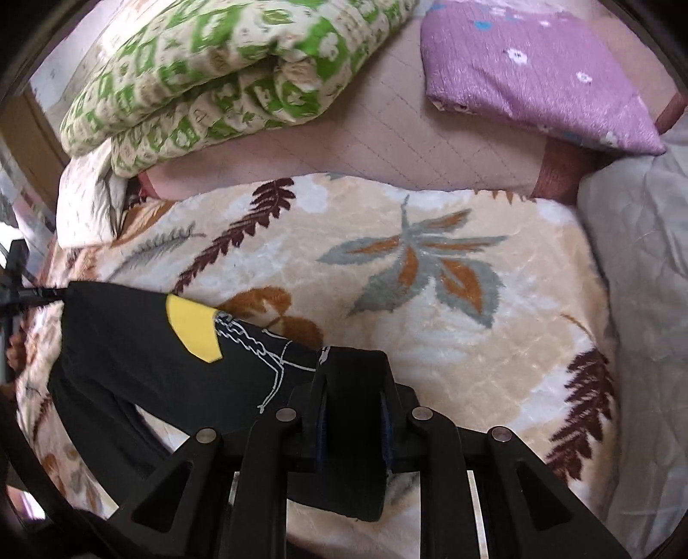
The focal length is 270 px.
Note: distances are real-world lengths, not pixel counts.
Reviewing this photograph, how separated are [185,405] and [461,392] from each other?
0.688 feet

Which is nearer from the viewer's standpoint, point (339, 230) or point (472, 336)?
point (472, 336)

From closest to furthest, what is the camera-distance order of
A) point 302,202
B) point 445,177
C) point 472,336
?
point 472,336
point 445,177
point 302,202

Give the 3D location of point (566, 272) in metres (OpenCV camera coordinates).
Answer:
(0.205, -0.022, 0.189)

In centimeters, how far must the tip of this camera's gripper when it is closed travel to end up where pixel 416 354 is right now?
7.5

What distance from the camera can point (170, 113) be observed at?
0.649ft

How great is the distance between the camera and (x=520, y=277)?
0.660 ft

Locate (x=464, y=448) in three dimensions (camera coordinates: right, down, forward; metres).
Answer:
(0.034, 0.047, 0.066)

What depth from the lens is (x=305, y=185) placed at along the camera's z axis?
301mm

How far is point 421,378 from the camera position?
0.584ft

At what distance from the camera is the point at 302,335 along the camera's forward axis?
213 mm

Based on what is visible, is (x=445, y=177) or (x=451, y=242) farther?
(x=445, y=177)

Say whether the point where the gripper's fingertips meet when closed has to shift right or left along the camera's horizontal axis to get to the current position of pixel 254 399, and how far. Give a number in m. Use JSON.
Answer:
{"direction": "left", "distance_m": 0.065}

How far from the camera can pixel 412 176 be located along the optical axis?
0.277 meters

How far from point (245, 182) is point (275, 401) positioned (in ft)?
1.023

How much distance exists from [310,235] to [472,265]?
163 mm

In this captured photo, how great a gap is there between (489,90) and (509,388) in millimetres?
250

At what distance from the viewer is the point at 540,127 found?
0.536ft

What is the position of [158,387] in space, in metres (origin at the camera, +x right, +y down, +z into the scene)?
(-0.171, 0.081, 0.178)

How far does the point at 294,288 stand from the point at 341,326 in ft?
0.201

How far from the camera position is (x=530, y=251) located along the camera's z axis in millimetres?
212

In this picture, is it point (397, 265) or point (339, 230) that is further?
point (339, 230)

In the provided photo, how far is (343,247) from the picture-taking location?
253 millimetres

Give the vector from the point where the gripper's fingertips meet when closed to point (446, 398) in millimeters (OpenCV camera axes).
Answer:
(66, 35, 38)

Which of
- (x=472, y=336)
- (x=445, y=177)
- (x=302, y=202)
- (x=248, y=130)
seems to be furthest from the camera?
(x=302, y=202)

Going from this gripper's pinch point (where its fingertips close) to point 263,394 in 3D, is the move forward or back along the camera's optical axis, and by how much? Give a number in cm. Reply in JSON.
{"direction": "forward", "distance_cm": 3.0}

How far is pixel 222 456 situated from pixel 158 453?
20.2cm
